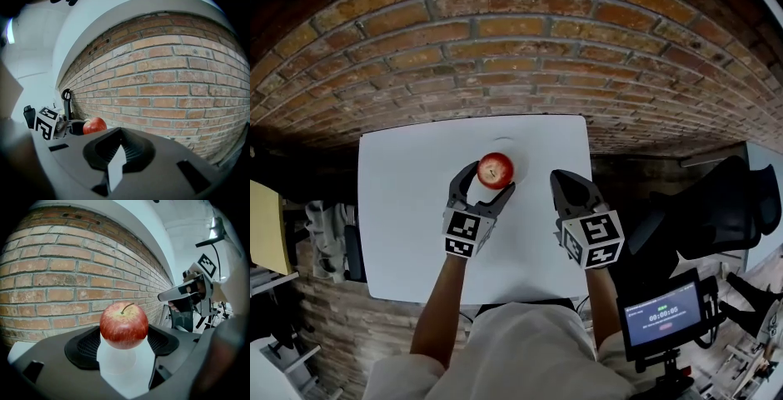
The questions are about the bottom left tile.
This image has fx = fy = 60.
<question>How far does the point at (146, 347) sit from the apple at pixel (123, 326), in cm? Tell me briefly.</question>
<answer>Approximately 27.2cm.</answer>
<question>How far away does the apple at pixel (123, 326) sit from the point where this was shot, in cm? Tell me briefly.</question>
<answer>Around 5.9cm.</answer>
<question>How far does the point at (75, 286) lie from the point of view of this shot, in cm? Tell me briefly.</question>
<answer>Roughly 18.8cm from the viewpoint.</answer>
<question>Pick the farther one: the point at (153, 345) or the point at (146, 347). Answer in a sentence.</question>
<answer>I'd go with the point at (146, 347).</answer>
